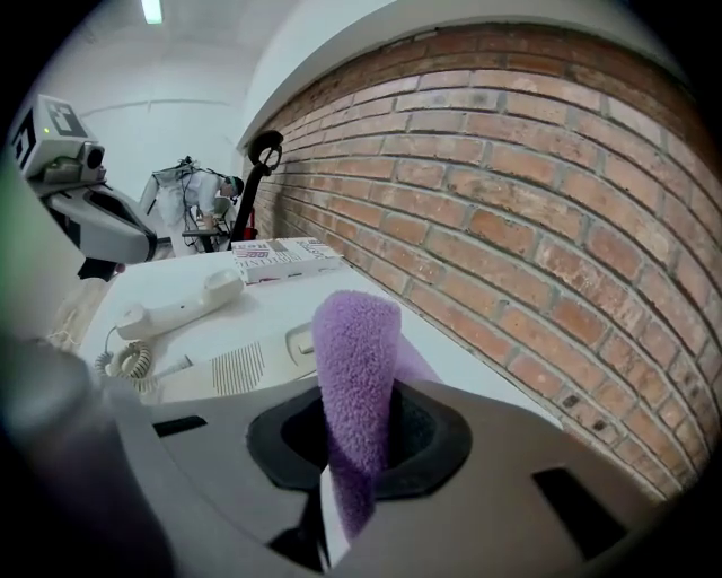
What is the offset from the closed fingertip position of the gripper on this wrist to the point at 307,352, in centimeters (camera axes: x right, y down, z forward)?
(-4.4, 0.7, 4.0)

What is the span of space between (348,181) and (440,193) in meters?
0.285

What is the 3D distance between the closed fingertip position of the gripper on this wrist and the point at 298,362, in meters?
0.059

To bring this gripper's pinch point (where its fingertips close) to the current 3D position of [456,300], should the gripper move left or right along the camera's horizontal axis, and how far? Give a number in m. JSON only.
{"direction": "right", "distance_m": 0.183}

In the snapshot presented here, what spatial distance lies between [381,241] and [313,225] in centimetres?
34.7

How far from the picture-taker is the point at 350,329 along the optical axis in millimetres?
70

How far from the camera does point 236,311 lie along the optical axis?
0.776ft

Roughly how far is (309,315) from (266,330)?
0.074m

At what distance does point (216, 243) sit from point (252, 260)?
257.3cm

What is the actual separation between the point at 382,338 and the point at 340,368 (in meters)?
0.022

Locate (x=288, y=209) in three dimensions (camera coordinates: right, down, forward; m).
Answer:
(-0.377, -0.393, 0.773)

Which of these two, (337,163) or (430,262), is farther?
(337,163)

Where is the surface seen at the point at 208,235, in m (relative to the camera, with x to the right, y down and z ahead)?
(-0.969, -0.327, 0.825)

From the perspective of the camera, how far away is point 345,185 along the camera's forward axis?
18.02 inches

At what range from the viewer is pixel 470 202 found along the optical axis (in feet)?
0.816

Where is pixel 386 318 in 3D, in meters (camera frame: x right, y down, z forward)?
(0.010, 0.014, 0.074)

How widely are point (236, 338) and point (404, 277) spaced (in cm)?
33.3

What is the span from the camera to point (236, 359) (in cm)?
13.1

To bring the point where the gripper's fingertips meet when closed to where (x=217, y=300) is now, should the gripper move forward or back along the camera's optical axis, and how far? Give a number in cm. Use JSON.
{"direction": "forward", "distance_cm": 10.8}

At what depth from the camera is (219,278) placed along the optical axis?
225 millimetres

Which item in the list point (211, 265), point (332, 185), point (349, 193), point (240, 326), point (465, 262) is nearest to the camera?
point (240, 326)

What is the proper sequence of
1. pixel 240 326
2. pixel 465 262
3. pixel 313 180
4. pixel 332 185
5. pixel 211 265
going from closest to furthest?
pixel 240 326
pixel 465 262
pixel 211 265
pixel 332 185
pixel 313 180

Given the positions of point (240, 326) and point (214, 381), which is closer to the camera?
point (214, 381)

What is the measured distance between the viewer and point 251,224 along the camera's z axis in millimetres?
1421

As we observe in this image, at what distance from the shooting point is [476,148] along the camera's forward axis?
21.4 centimetres

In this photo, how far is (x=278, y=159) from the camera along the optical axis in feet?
2.098
